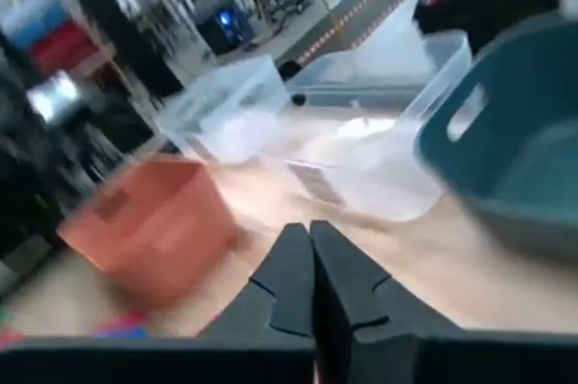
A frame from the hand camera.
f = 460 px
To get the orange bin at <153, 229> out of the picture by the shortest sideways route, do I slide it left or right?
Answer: left
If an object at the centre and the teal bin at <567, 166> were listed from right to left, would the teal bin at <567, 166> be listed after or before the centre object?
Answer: before
